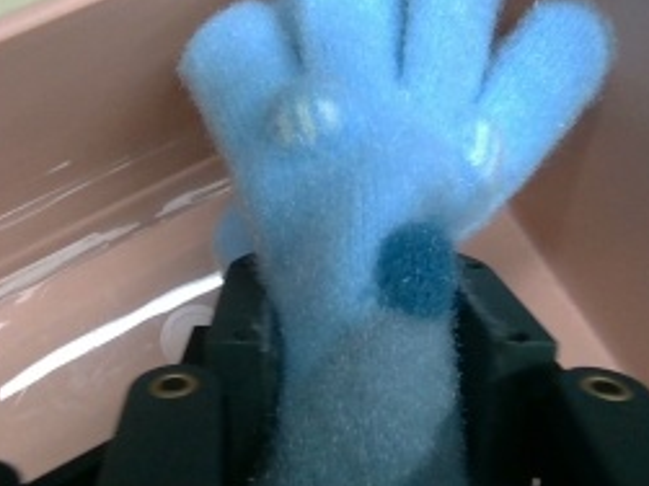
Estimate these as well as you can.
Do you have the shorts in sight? no
